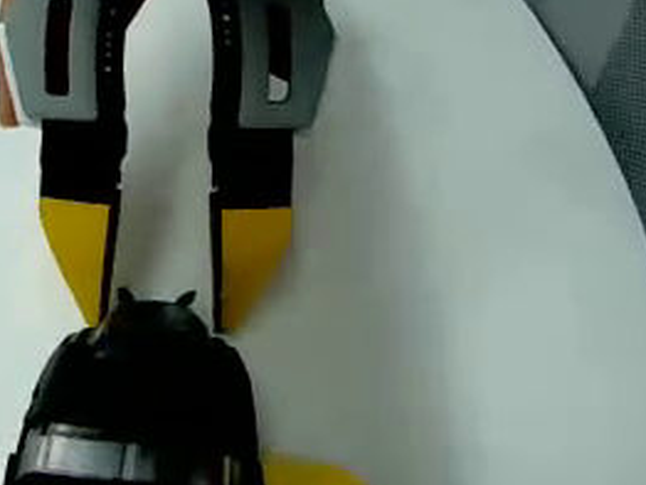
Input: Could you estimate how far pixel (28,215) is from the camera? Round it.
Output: approximately 0.17 m
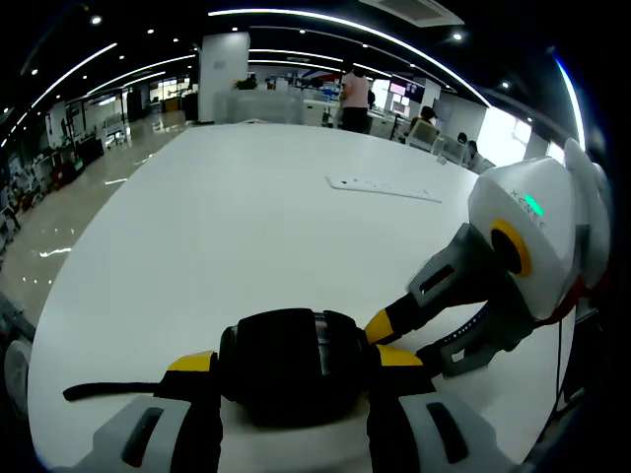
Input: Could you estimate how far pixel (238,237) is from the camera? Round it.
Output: approximately 0.24 m
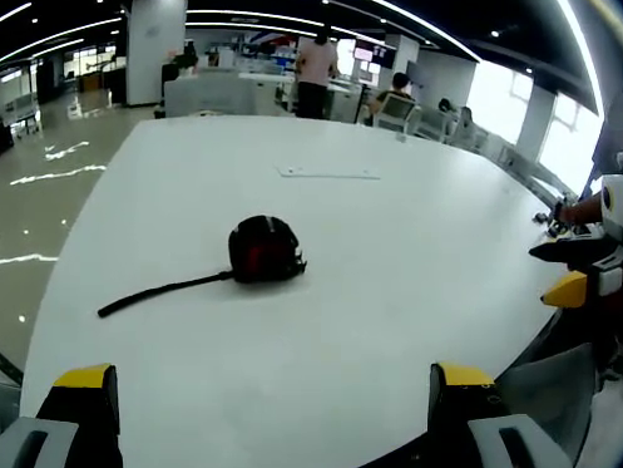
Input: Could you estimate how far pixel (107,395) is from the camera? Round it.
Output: approximately 0.06 m
